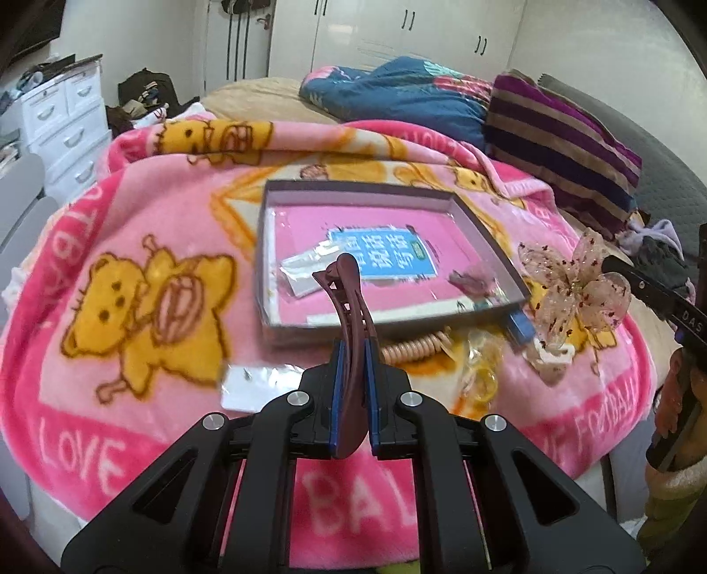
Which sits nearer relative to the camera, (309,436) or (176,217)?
(309,436)

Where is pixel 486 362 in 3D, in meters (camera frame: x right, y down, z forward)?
(0.140, 0.085, 0.253)

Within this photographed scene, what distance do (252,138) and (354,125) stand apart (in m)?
0.239

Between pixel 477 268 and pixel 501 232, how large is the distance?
0.625ft

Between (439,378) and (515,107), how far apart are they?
672 mm

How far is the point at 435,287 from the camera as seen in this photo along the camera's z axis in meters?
0.311

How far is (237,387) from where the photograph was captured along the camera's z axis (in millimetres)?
186

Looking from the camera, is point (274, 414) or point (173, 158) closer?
point (274, 414)

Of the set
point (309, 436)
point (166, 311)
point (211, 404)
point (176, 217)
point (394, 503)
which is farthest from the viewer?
point (176, 217)

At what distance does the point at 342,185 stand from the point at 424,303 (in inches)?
7.92

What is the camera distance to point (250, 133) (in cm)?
38.6

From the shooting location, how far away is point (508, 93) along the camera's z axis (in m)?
0.482

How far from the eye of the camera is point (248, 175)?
1.324 feet

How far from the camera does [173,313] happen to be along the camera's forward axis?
0.723 ft

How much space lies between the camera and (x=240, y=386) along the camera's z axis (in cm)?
18.7

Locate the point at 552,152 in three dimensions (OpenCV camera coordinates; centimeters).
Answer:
(51.2, -33.3, 50.2)

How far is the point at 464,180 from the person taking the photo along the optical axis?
0.529m

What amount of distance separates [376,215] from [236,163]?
0.271 metres

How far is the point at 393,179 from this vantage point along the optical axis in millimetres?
478

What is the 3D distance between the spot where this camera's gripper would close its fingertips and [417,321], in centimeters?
11.6

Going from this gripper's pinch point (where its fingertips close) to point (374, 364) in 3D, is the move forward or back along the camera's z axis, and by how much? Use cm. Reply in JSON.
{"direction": "back", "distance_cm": 3.2}

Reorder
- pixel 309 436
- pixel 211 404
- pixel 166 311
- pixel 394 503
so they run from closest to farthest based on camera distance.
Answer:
pixel 309 436, pixel 394 503, pixel 211 404, pixel 166 311

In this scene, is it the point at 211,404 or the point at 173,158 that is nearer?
the point at 211,404

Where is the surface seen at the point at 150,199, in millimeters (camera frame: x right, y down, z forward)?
(-296, -121, 304)

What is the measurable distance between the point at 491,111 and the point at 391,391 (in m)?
0.752

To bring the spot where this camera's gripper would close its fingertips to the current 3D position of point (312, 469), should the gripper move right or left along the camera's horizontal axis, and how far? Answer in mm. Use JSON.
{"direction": "left", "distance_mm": 29}

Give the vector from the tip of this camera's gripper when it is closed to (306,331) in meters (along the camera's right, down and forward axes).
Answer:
(-0.036, 0.005, 0.079)
